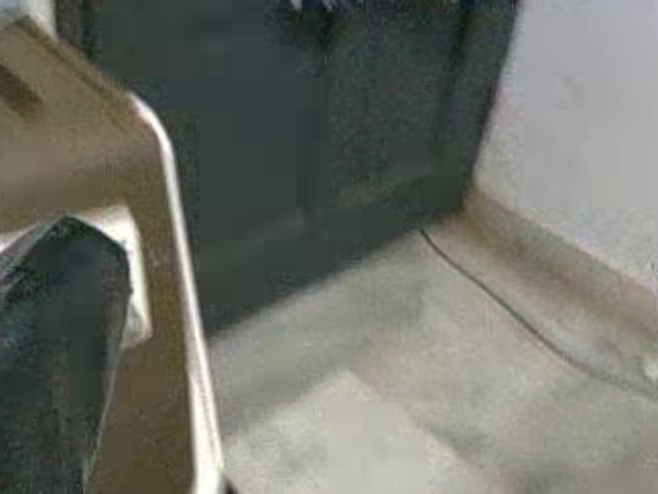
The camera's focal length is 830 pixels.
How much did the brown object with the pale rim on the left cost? I can't tell its price from the photo.
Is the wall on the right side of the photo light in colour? Yes, it is.
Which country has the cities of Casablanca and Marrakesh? Casablanca and Marrakesh are both in Morocco.
How far does pixel 204,413 lie from the point of view of this shot? roughly 369 mm
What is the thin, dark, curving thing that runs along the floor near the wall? It looks like a cable or cord.
